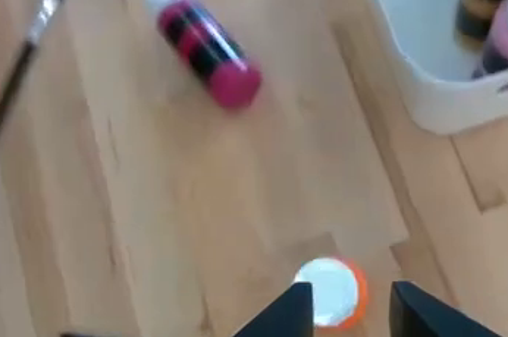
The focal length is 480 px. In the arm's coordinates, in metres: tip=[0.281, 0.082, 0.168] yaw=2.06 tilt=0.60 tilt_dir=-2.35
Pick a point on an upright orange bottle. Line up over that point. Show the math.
Upright orange bottle: at (332, 290)
Spot straight below the gripper: (394, 317)
Offset right in the image ≈ -0.019 m
Offset up in the image ≈ 0.009 m
Image right, in the arm's axes = (cos(yaw), sin(yaw)) = (cos(2.06), sin(2.06)) = (-0.470, 0.883)
Image up, in the arm's axes = (-sin(yaw), cos(yaw)) = (-0.883, -0.470)
Move = offset right * image right + offset up * image up = -0.019 * (-0.470, 0.883) + 0.009 * (-0.883, -0.470) = (0.001, -0.021) m
Goal = tip + move = (0.281, 0.082) + (0.001, -0.021) = (0.282, 0.061) m
Length of the move = sqrt(0.001^2 + (-0.021)^2) = 0.021 m
Lined up before moving (within 0.02 m)? 0.021 >= 0.02, so no
